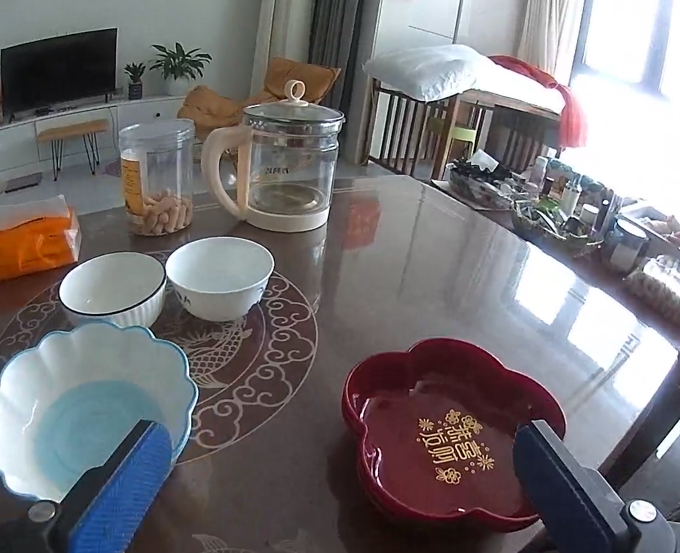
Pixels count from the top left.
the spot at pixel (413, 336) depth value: 44 centimetres
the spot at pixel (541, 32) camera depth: 259 centimetres
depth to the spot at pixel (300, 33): 253 centimetres
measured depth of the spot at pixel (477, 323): 48 centimetres
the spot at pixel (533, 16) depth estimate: 263 centimetres
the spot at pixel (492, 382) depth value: 33 centimetres
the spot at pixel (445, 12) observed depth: 246 centimetres
